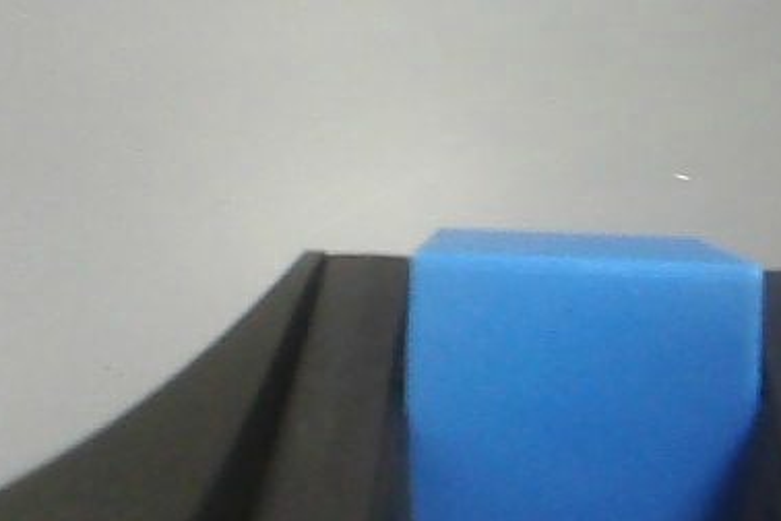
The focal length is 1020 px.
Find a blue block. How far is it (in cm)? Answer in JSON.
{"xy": [585, 424], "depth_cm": 12.1}
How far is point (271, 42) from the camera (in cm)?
134.6
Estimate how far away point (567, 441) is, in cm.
12.1
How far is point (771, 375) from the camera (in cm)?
11.2
